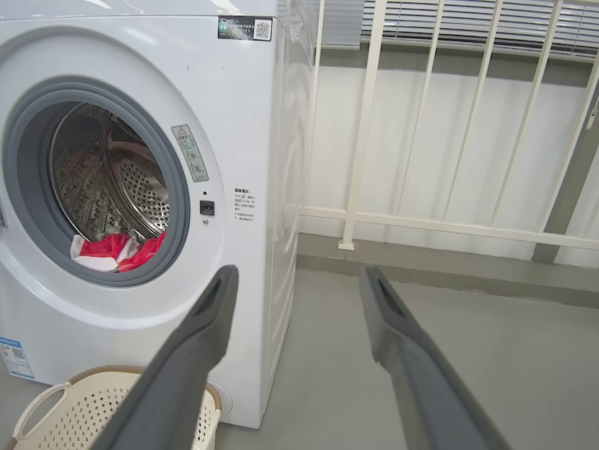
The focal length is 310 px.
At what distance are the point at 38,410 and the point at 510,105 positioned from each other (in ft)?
6.093

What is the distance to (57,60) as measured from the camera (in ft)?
1.420

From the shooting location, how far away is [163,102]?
432 mm

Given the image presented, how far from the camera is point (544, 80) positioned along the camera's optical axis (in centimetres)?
125.8

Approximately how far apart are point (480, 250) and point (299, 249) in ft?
2.900

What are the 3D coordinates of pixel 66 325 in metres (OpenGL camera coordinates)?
(-0.458, -0.197, -0.562)

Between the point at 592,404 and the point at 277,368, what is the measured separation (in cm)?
81.3

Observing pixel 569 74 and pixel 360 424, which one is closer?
pixel 360 424

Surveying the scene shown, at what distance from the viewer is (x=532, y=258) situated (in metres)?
1.454

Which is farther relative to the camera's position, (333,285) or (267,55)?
(333,285)

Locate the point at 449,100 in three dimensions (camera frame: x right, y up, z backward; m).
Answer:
(0.630, 0.522, -1.347)

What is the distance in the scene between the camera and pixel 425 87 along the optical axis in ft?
4.179

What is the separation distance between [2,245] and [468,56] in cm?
161.4

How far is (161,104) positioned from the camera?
0.434 metres

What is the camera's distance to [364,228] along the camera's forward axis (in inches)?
61.22

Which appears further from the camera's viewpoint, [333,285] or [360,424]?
[333,285]

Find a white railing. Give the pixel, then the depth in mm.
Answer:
(451, 225), 1366 mm

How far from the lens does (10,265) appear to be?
0.541 meters
